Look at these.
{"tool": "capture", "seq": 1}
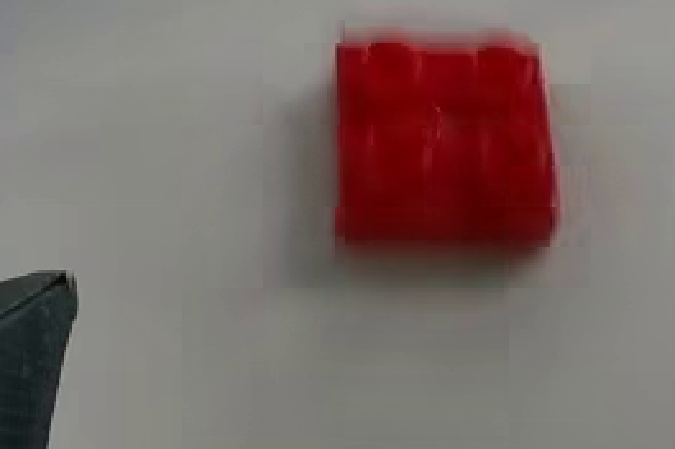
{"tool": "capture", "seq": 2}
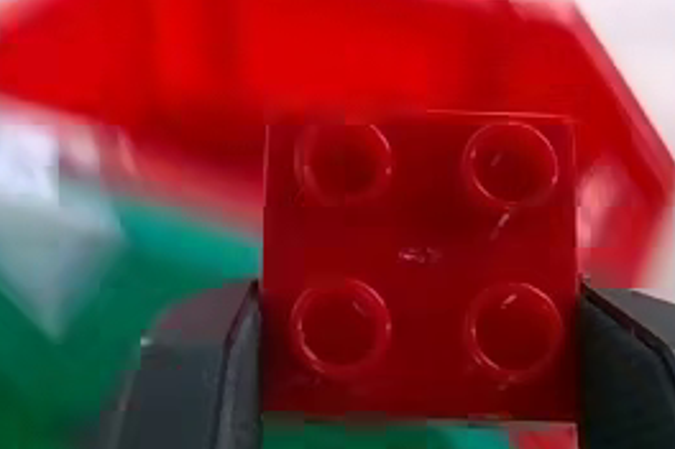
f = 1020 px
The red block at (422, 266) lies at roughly 94 mm from the camera.
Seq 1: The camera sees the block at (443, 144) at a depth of 146 mm.
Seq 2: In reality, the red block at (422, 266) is 29 mm wide.
